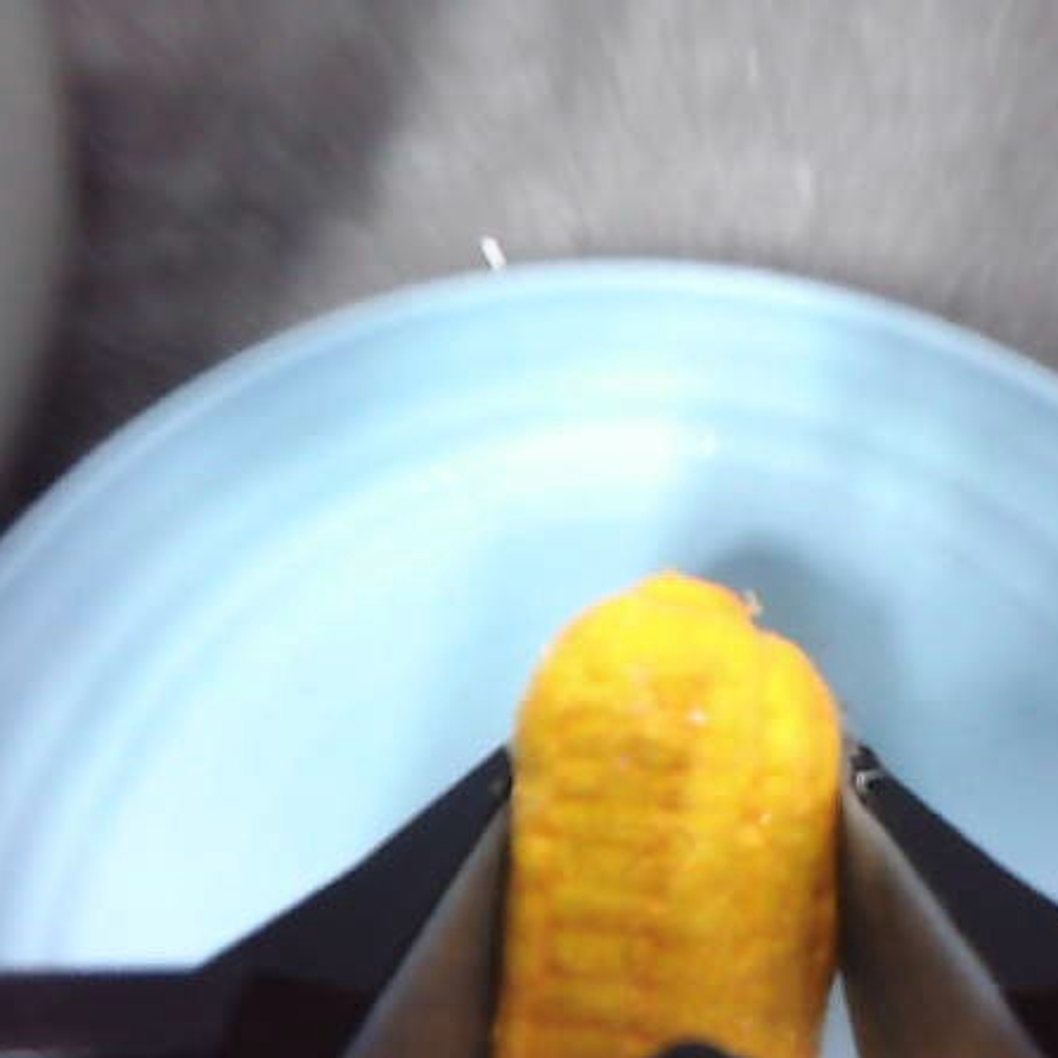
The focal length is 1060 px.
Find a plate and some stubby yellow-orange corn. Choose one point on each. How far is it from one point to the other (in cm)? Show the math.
Plate: at (271, 616), depth ≈ 15.5 cm
Stubby yellow-orange corn: at (671, 898), depth ≈ 10.0 cm
Offset in the image plane ≈ 6.3 cm
Depth offset = 15.5 − 10.0 = 5.5 cm
Distance = √(offset in the image plane² + depth offset²) = √(6.3² + 5.5²) = 8.4 cm
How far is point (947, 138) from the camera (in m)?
0.169
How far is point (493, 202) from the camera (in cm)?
17.6
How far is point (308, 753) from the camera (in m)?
0.153
